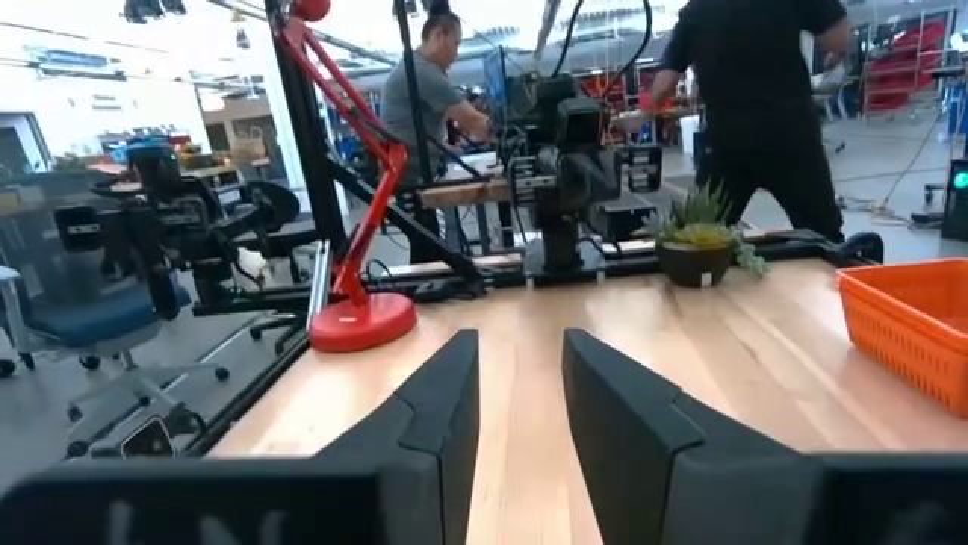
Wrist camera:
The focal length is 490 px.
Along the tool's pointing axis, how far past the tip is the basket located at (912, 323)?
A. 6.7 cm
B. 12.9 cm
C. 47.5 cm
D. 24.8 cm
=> D. 24.8 cm
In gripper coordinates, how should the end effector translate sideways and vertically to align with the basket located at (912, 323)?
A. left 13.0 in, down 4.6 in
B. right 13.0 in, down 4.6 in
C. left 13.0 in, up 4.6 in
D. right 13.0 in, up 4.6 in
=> B. right 13.0 in, down 4.6 in
